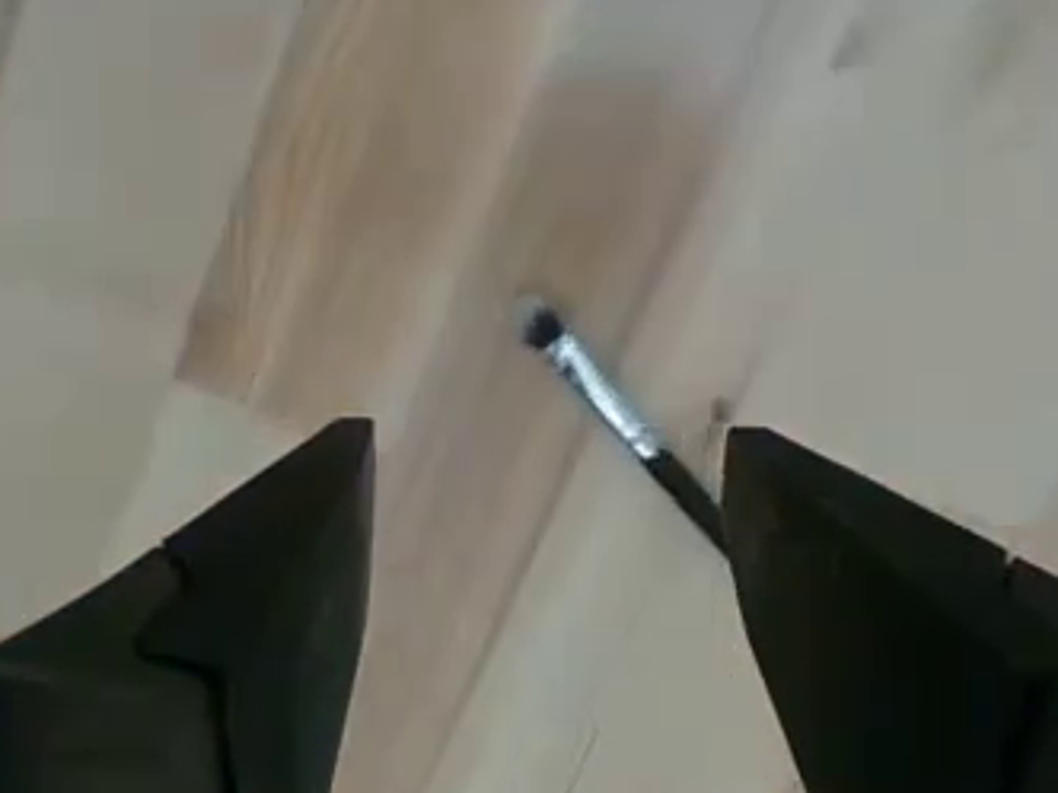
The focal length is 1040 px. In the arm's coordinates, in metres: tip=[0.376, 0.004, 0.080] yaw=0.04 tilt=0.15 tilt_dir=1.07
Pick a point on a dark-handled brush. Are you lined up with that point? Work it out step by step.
Dark-handled brush: pixel (543, 332)
Where the gripper would land: (478, 275)
Gap right in the image ≈ 0.014 m
Gap up in the image ≈ -0.012 m
Image right, in the arm's axes = (cos(yaw), sin(yaw)) = (cos(0.04), sin(0.04)) = (0.999, 0.040)
Image up, in the arm's axes = (-sin(yaw), cos(yaw)) = (-0.040, 0.999)
Move = gap right × image right + gap up × image up = 0.014 × (0.999, 0.040) + (-0.012) × (-0.040, 0.999) = (0.014, -0.011) m
Goal = tip + move = (0.376, 0.004) + (0.014, -0.011) = (0.390, -0.007) m
Length of the move = √(0.014² + (-0.011)²) = 0.018 m
Lined up (within 0.02 m)? 0.018 < 0.02, so yes
